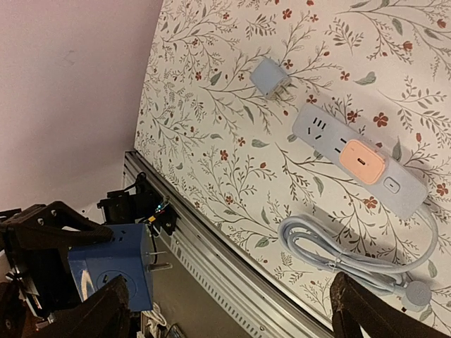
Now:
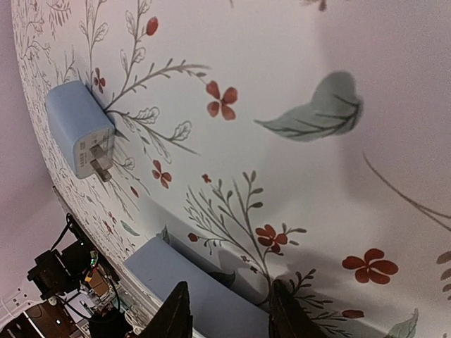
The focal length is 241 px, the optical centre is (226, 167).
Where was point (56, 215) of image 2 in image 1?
[115, 178]
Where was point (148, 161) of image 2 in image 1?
[306, 95]
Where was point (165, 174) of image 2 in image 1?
[314, 99]
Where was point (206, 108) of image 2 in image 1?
[339, 77]
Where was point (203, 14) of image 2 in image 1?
[344, 55]
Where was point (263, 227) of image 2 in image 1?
[350, 111]
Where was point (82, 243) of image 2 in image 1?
[150, 194]
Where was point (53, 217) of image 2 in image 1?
[111, 179]
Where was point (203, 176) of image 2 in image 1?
[332, 97]
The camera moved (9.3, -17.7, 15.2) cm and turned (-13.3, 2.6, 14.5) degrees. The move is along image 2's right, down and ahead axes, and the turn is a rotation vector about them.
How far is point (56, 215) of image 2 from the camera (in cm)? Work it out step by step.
Match in image 1: (115, 178)
Lens distortion: too large to triangulate
Estimated depth ≈ 57.5 cm
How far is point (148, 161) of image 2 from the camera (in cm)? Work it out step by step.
Match in image 1: (306, 95)
Lens distortion: too large to triangulate
Estimated depth ≈ 11.2 cm
